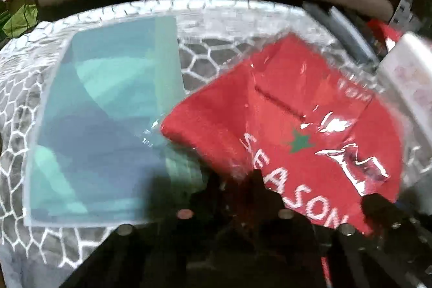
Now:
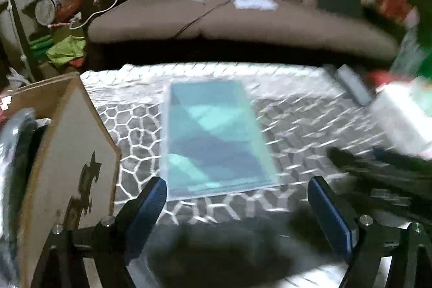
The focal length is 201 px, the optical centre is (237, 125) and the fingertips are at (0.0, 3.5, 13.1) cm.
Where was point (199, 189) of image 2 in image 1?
[60, 213]
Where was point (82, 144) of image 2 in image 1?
out of view
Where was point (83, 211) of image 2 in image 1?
out of view
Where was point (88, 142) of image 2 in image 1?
out of view
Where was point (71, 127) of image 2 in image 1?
out of view
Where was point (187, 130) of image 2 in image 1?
[68, 102]
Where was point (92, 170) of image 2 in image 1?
out of view
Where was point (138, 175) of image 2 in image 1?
[11, 179]
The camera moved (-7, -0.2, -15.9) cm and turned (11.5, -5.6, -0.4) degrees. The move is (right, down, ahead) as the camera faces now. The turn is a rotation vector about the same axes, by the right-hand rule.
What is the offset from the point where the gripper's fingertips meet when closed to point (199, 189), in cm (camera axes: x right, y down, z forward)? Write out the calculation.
Match in image 1: (60, 213)
Lens distortion: too large to triangulate
Depth by eye ≈ 25.5 cm
Right of the camera ≈ -5.1 cm
Down from the camera ≈ 8.5 cm
From the fingertips = (right, down, depth) − fingertips = (-5.1, 8.5, 25.5) − (0.0, 3.5, 13.1) = (-5.1, 5.0, 12.4) cm
Is that point where the fingertips would close? no
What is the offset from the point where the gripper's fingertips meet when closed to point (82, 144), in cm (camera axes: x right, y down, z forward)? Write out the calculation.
Match in image 1: out of view, so can't triangulate
Depth by eye ≈ 16.3 cm
Right of the camera ≈ -16.2 cm
Down from the camera ≈ 2.0 cm
From the fingertips = (right, down, depth) − fingertips = (-16.2, 2.0, 16.3) − (0.0, 3.5, 13.1) = (-16.2, -1.5, 3.2) cm
Is that point where the fingertips would close? no
